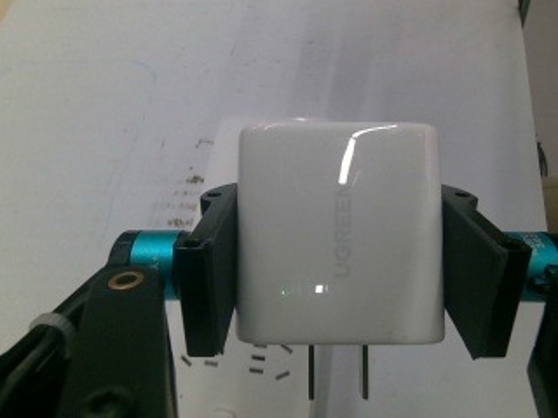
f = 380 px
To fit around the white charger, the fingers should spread 4.9 cm.
